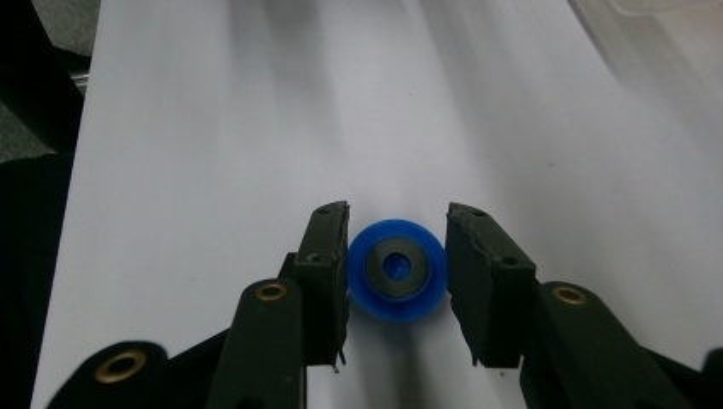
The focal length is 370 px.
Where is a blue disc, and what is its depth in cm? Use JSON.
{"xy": [398, 258], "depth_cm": 8.8}
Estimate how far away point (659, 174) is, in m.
0.129
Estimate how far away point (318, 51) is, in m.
0.157
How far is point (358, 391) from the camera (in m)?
0.103
